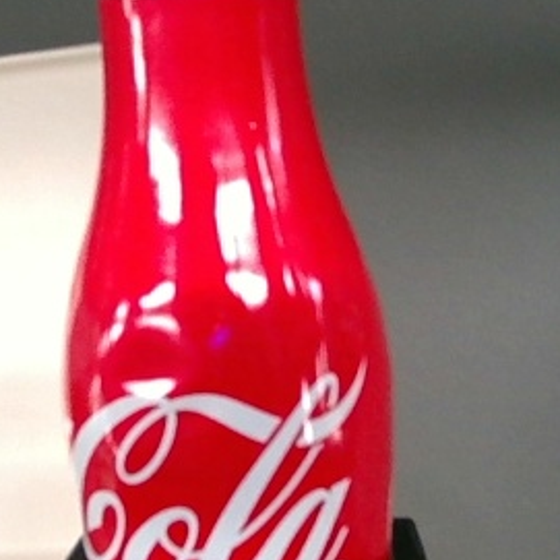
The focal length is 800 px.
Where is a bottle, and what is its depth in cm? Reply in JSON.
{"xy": [230, 408], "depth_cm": 9.8}
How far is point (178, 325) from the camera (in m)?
0.097
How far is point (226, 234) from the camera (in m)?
0.097
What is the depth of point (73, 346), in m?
0.108
